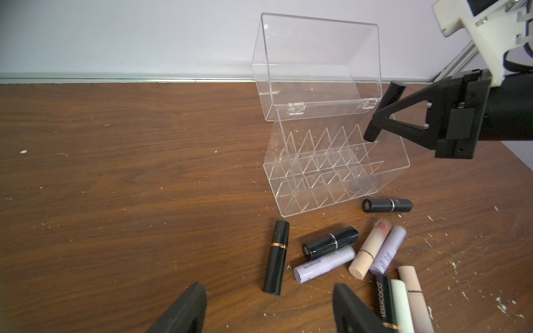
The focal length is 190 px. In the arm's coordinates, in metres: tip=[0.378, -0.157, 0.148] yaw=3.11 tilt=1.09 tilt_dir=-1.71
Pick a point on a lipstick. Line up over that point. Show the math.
Lipstick: at (280, 237)
Where the gripper would land: (243, 305)
Offset right in the picture ≈ 0.039 m
Offset up in the picture ≈ 0.063 m
Picture right, in the arm's axes = (cos(yaw), sin(yaw)) = (cos(3.11), sin(3.11)) = (-1.000, 0.032)
Picture up, in the arm's axes = (-sin(yaw), cos(yaw)) = (-0.032, -1.000)
Move = offset right × picture right + offset up × picture up = 0.039 × (-1.000, 0.032) + 0.063 × (-0.032, -1.000) = (-0.041, -0.062) m
New position = tip + move = (0.378, -0.157) + (-0.041, -0.062) = (0.337, -0.219) m
Distance to move = √((-0.041)² + (-0.062)²) = 0.074 m
Lined up already (within 0.02 m)? 0.074 ≥ 0.02, so no
